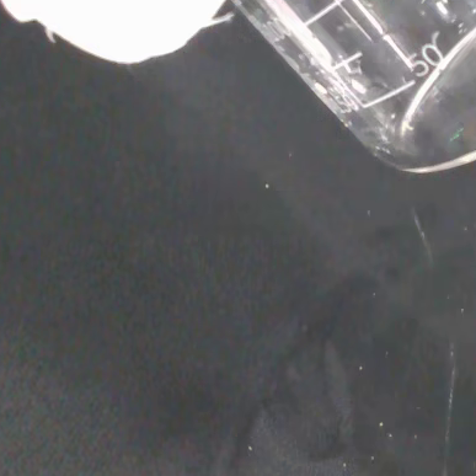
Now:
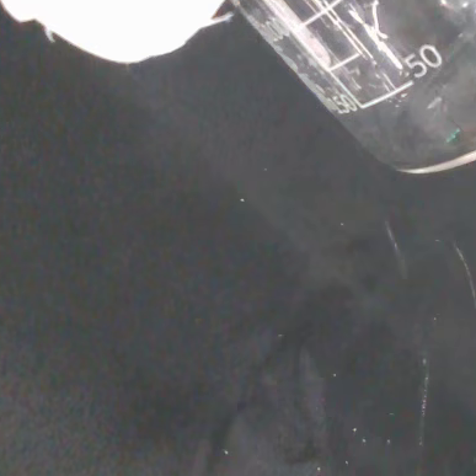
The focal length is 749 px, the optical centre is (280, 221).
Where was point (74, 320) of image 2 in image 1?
[94, 311]
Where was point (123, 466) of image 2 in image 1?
[145, 463]
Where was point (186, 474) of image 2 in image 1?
[209, 471]
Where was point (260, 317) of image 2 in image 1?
[284, 309]
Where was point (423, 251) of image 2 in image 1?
[450, 240]
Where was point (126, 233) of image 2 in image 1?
[147, 220]
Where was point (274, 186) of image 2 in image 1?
[299, 172]
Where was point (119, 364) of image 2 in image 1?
[141, 357]
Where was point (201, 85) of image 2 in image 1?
[224, 66]
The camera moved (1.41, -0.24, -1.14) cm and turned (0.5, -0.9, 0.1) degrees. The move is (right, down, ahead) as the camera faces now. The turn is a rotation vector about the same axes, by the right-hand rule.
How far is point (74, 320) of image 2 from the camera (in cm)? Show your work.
In image 1: (94, 311)
Lens distortion: small
Without the rotation = (94, 311) rotated by (-0.5, 0.9, -0.1) degrees = (106, 318)
Disparity in x = 106 - 74 = 32 px
Pixels from centre = 106 - 280 = -174 px
Depth = (focal length * move right - pixels from centre * move ahead) / disparity = (749 * 1.41 - (-174) * (-1.14)) / 32 = (1056.09 - 198.36) / 32 = 857.73 / 32 = 26.8 cm
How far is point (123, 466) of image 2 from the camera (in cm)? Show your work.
In image 1: (145, 463)
Lens distortion: small
Without the rotation = (145, 463) rotated by (-0.5, 0.9, -0.1) degrees = (157, 470)
Disparity in x = 157 - 123 = 34 px
Pixels from centre = 157 - 280 = -123 px
Depth = (focal length * move right - pixels from centre * move ahead) / disparity = (749 * 1.41 - (-123) * (-1.14)) / 34 = (1056.09 - 140.22) / 34 = 915.87 / 34 = 26.9 cm
